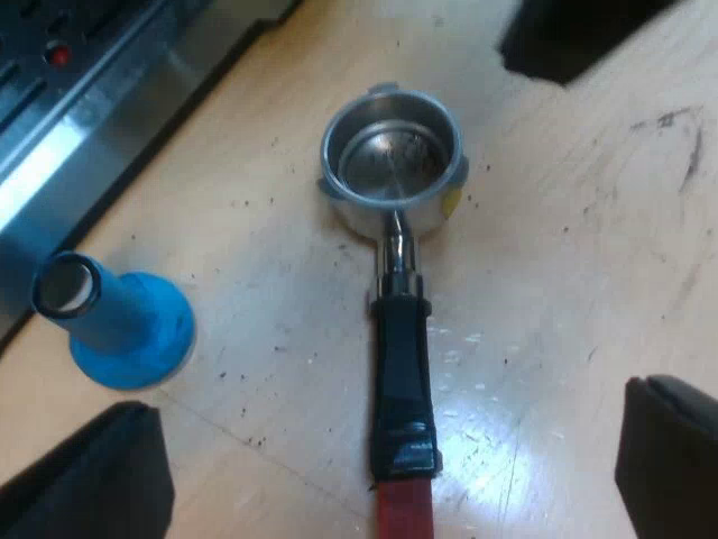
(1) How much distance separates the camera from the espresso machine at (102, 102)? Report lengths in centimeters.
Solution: Estimated at 27.6 cm.
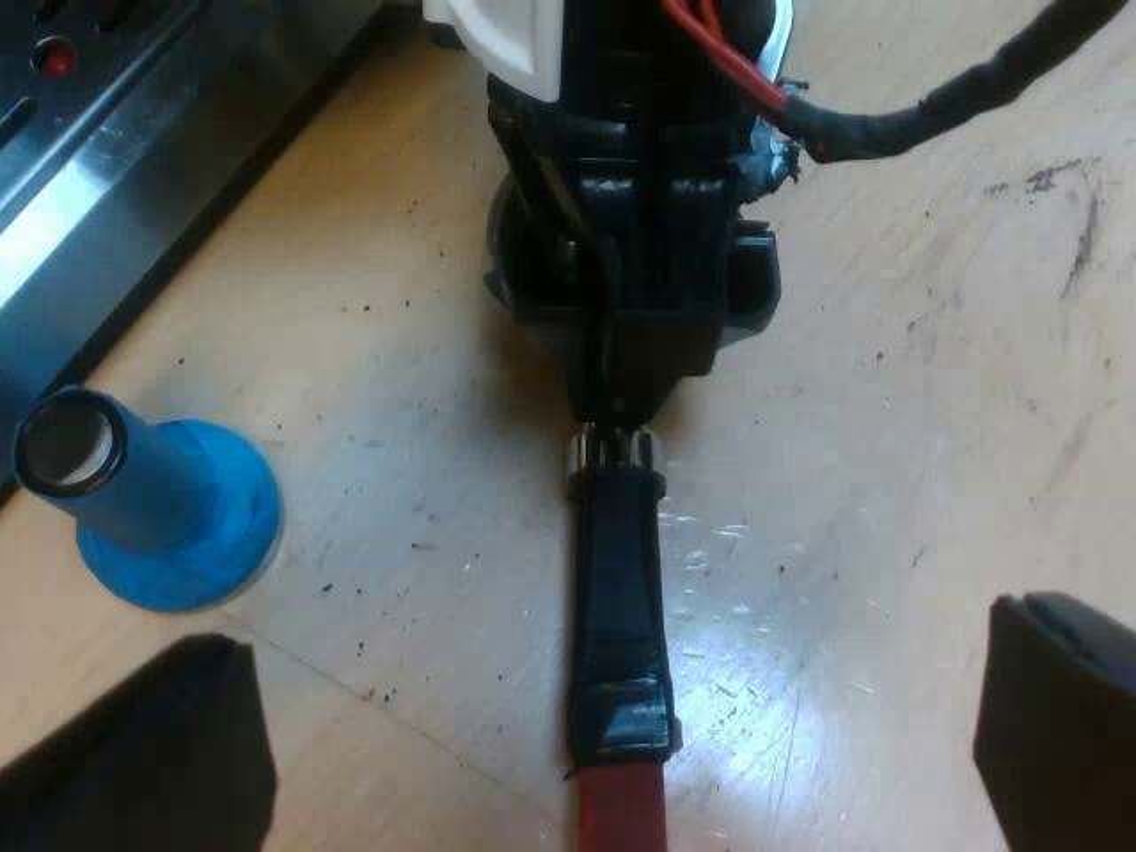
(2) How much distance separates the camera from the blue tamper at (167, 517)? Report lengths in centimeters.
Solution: Estimated at 24.9 cm.
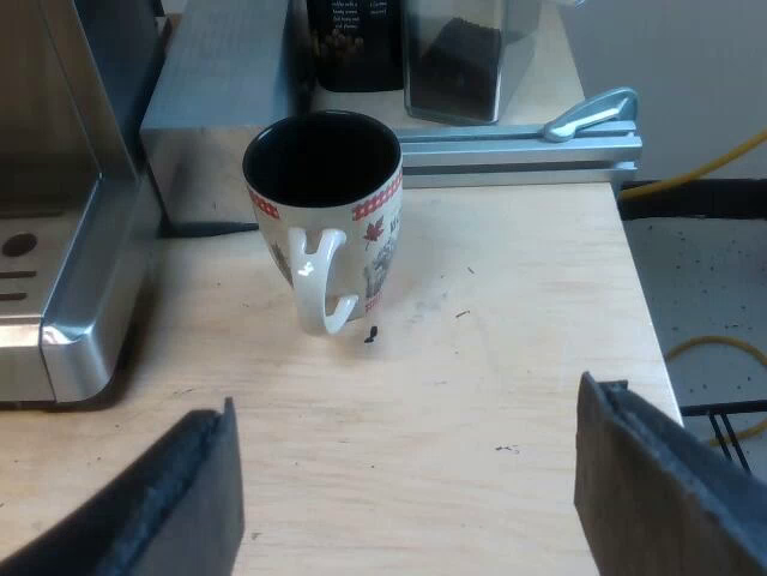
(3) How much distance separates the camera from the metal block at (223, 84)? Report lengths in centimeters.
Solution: Estimated at 45.8 cm.
